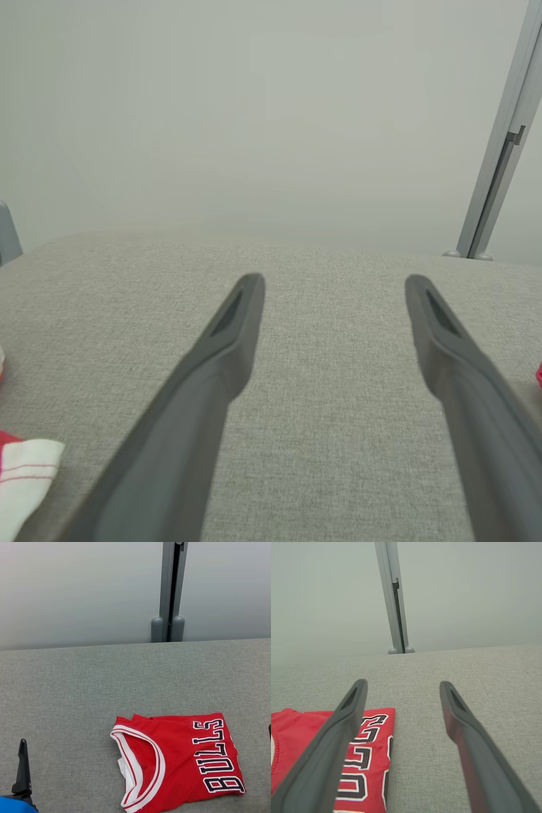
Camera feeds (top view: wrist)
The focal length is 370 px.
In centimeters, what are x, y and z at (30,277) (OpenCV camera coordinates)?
(-22.7, 0.6, 39.8)

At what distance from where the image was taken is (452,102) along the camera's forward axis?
57.4 centimetres

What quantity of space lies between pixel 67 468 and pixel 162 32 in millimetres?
641

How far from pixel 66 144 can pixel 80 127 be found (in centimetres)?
5.0

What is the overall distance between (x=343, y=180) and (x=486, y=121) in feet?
0.896

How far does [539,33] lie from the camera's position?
0.497 meters

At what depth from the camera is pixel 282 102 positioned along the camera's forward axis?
637 millimetres

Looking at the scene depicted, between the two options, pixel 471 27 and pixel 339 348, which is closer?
pixel 339 348

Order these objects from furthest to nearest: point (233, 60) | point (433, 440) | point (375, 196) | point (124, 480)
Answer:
point (375, 196), point (233, 60), point (433, 440), point (124, 480)

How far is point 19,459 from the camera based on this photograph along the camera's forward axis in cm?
18.6

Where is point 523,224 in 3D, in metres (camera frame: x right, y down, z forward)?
(0.501, -0.094, 0.654)

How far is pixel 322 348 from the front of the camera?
11.09 inches

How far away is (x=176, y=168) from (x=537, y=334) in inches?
26.07

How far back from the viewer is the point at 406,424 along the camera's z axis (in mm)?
222

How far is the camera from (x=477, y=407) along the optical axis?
0.195ft

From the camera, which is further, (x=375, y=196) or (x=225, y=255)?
(x=375, y=196)

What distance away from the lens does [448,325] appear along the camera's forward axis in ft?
0.257

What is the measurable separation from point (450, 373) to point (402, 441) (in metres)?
0.172

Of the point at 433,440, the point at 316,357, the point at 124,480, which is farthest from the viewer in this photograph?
the point at 316,357

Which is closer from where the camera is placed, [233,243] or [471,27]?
[233,243]

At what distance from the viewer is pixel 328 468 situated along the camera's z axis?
0.205 meters

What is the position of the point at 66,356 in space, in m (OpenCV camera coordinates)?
(-0.142, 0.060, 0.291)

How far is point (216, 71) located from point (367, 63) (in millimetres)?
253
